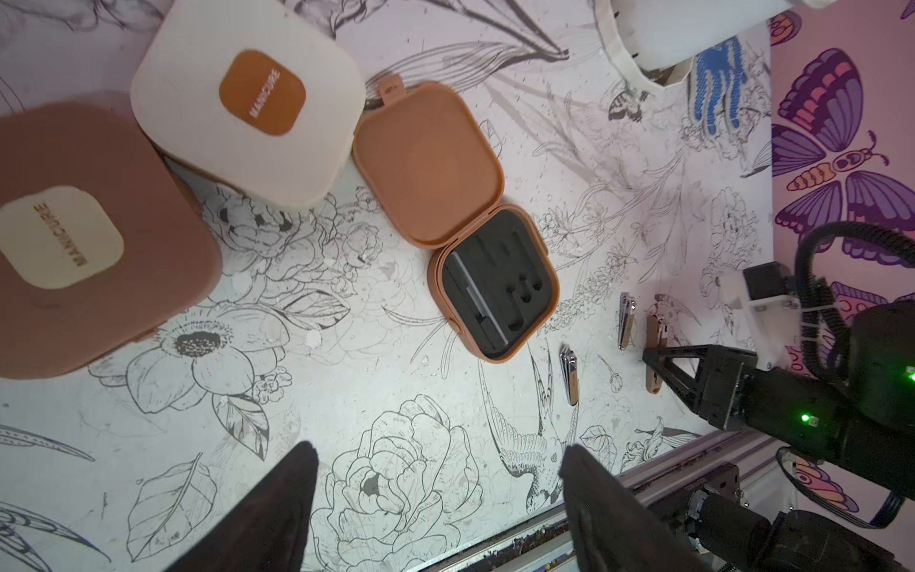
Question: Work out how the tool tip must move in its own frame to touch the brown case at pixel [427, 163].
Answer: left 1.2 cm / up 5.0 cm / forward 21.1 cm

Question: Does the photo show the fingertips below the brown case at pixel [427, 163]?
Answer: yes

